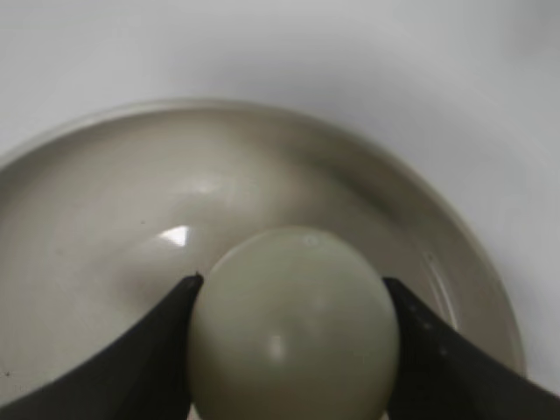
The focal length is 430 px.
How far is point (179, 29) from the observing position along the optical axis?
0.566ft

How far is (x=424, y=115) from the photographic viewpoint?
0.621ft

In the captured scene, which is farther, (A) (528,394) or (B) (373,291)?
(B) (373,291)

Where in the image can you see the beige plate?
(105,175)

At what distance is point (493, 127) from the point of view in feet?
0.637

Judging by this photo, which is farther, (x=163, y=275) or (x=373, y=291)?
(x=163, y=275)

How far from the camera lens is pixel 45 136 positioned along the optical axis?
15.8 cm

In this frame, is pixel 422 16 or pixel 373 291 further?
pixel 422 16

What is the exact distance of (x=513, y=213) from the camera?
0.198 meters

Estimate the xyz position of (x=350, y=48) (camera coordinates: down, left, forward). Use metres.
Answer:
(-0.062, -0.030, 0.183)

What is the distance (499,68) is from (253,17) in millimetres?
111

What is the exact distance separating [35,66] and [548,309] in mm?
244

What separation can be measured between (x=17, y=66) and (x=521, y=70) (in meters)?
0.210

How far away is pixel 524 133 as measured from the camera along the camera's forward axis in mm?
197

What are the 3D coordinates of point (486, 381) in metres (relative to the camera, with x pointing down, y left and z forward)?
(0.031, -0.034, 0.072)

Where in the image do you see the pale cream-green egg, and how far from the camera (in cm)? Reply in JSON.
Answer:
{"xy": [294, 328], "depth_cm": 8.8}

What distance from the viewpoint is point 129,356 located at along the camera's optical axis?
79 mm

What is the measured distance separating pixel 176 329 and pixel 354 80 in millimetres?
132

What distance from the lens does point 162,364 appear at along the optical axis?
0.269 ft
